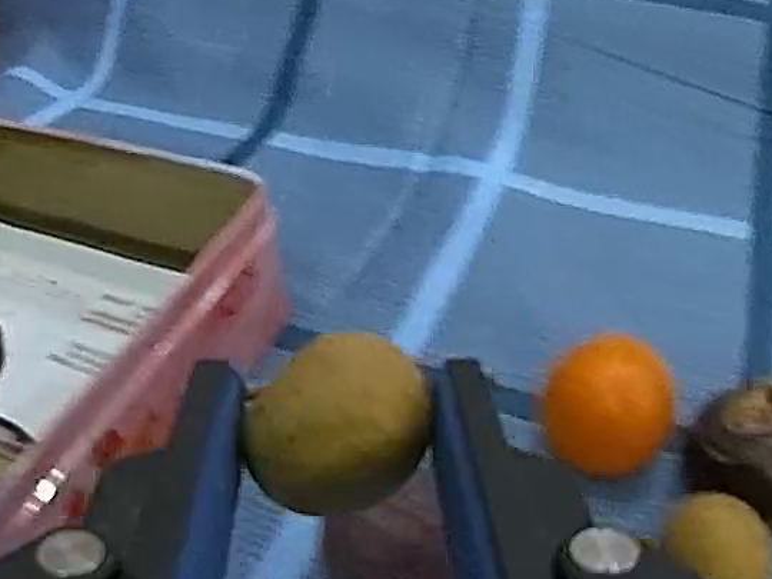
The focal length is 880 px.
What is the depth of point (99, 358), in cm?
25.3
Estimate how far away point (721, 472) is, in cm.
18.6
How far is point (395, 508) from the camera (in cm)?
15.7
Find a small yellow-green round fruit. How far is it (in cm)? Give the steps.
Pixel: (342, 425)
Opposite edges: (272, 496), (410, 359)
Size in pixels = sqrt((410 - 272)^2 + (496 - 359)^2) = 194 px
True size ≈ 2.6 cm
Depth = focal length * true size / size in pixels = 880 * 2.6 / 194 = 11.8 cm
